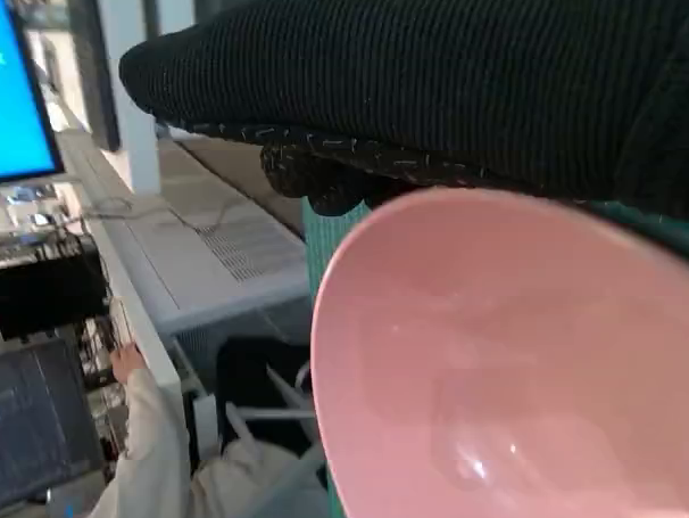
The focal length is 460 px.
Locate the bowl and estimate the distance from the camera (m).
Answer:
(519, 373), 0.128 m

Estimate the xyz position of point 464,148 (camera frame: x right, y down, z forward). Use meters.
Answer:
(0.015, -0.014, 0.058)

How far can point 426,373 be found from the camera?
0.137 meters

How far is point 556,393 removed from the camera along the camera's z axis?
123mm

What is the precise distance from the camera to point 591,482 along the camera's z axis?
0.120m

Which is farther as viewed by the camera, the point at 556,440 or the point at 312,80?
the point at 556,440

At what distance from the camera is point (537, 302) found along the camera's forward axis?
0.109 meters

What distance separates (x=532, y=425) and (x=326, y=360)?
6.2cm

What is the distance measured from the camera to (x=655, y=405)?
0.099m

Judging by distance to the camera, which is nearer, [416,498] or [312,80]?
[312,80]

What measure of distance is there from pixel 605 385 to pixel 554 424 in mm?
23

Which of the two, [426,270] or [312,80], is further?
[426,270]

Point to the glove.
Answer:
(428, 77)

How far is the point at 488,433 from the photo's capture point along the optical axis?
0.454 ft

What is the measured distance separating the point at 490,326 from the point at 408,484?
0.055 meters

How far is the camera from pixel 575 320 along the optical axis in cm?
10.5

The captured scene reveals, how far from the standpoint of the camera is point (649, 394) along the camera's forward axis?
0.326ft

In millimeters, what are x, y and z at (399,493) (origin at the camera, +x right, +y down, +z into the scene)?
(16, 70, 137)

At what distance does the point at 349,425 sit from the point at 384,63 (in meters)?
0.107
